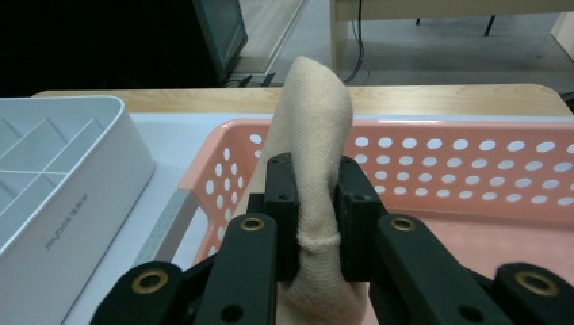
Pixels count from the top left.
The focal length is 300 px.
please estimate depth for the spot at pixel (504,282)
A. 0.075 m
B. 0.036 m
C. 0.052 m
=> C.
The beige sock near (312,136) is less than 0.1 m from camera, true?
A. No
B. Yes
=> B.
camera to the spot at pixel (410,94) distance pls
A. 0.238 m
B. 0.370 m
=> B.
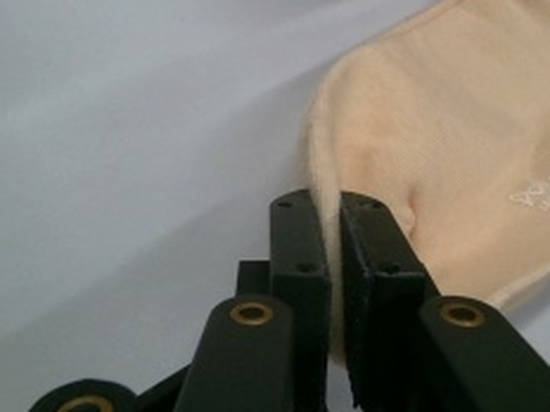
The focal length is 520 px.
please estimate depth for the spot at pixel (252,209)
A. 0.058 m
B. 0.126 m
=> B.
The sock near (527,121) is less than 0.09 m from camera, true?
A. Yes
B. No
=> B.
camera to the spot at pixel (404,155) distance pls
A. 0.123 m
B. 0.022 m
C. 0.039 m
D. 0.069 m
=> A.
